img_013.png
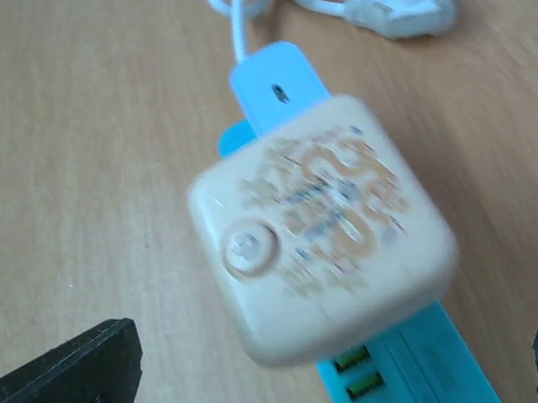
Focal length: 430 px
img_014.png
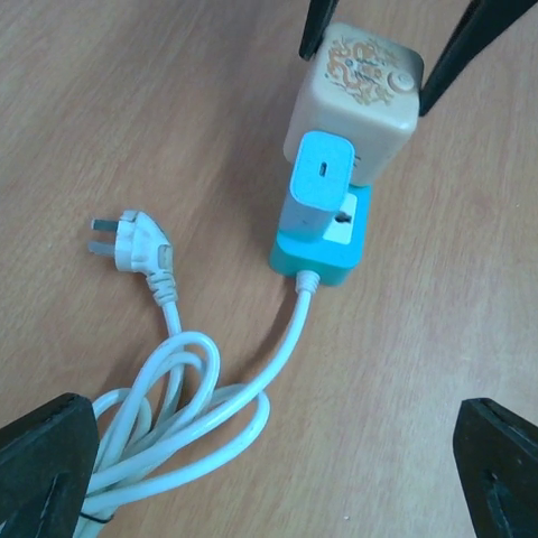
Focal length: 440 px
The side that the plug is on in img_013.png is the right.
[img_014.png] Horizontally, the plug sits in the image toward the right.
